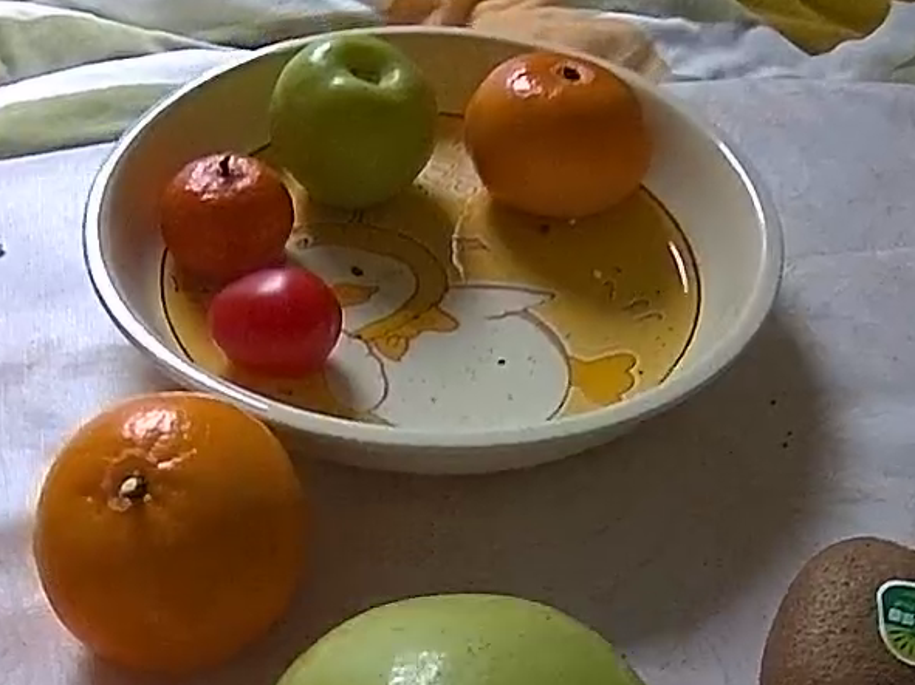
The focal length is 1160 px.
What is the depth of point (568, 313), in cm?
33.2
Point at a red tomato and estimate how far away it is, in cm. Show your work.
Position in the image: (279, 320)
Edge pixels: (208, 320), (341, 320)
Apparent span = 341 - 208 = 133 px
Real span: about 3.5 cm
Distance = focal length * real span / apparent span = 1160 * 3.5 / 133 = 30.5 cm
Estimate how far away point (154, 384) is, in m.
0.311
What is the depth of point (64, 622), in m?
0.240
